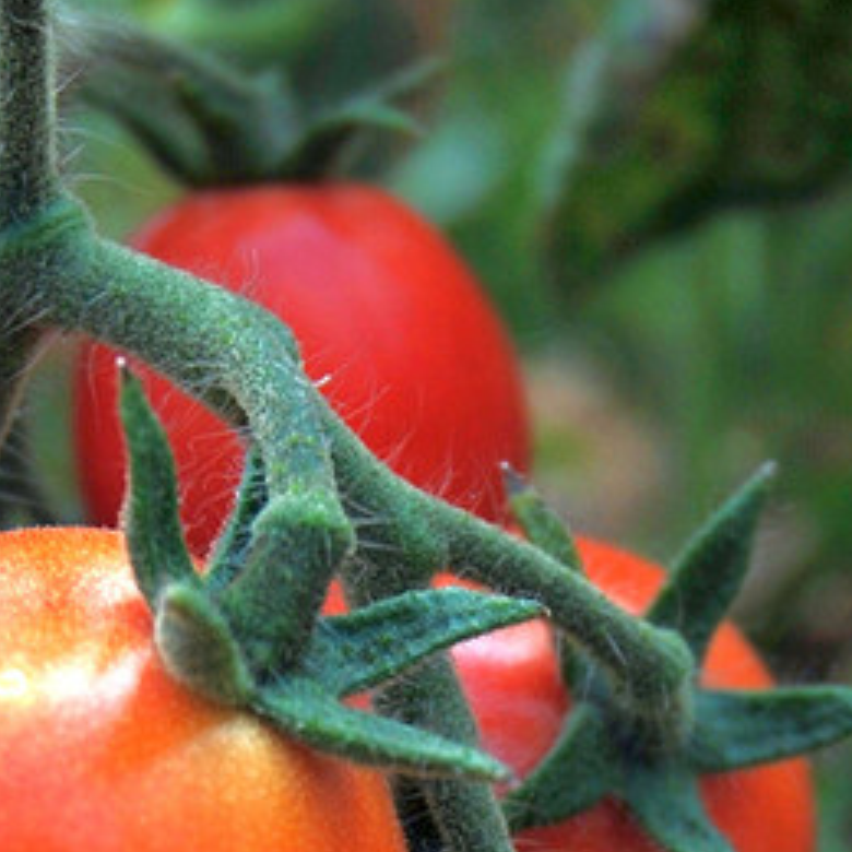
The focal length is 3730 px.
(1) From the camera's viewpoint, is the green sepal at <365, 732> closer in than the green calyx at <712, 716>? Answer yes or no.
Solution: Yes
(2) From the camera's viewpoint, is the spot at pixel <47, 634> closer in than the spot at pixel <309, 149>? Answer yes or no.
Solution: Yes
(3) From the camera's viewpoint, is the spot at pixel <149, 761> closer in than the spot at pixel <548, 797>? Answer yes or no.
Solution: Yes
(4) What's the distance between the green sepal at <365, 732> and the green calyx at <712, 716>?
Solution: 6.6 cm
